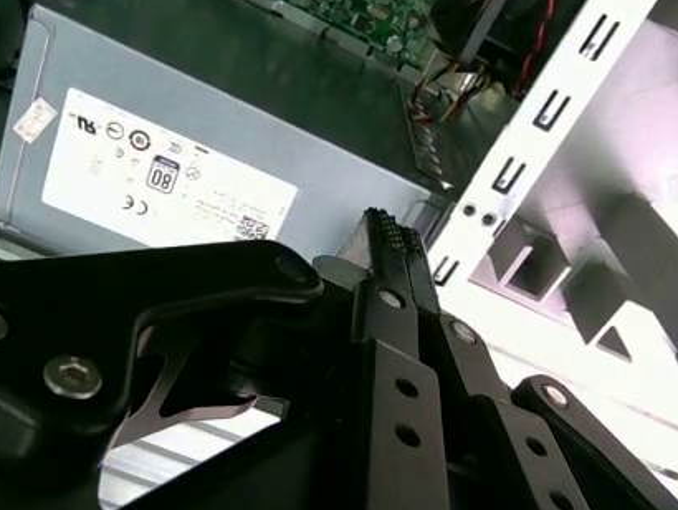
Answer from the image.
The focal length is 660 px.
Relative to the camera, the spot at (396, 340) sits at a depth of 0.111 meters.
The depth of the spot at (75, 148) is 0.213 meters.
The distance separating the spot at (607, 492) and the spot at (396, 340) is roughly 0.041 meters.
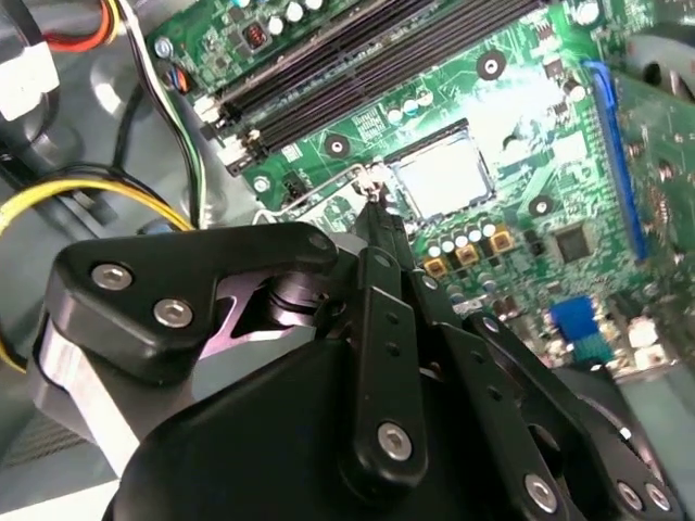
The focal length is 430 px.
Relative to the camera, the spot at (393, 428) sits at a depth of 0.065 meters.
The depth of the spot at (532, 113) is 0.189 meters.
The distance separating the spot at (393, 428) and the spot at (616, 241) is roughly 0.209 meters.
